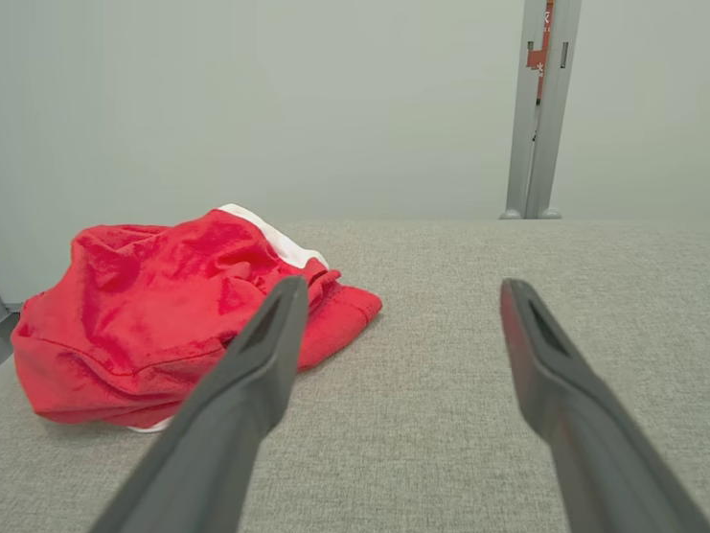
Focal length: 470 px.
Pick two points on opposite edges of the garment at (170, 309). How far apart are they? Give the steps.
True size ~ 19.9 cm
Endpoints: (17, 373), (311, 251)
Apparent size = sqrt((311 - 17)**2 + (373 - 251)**2) = 318 px
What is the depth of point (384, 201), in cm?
78.0
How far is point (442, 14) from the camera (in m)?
0.64
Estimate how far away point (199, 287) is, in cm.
30.5
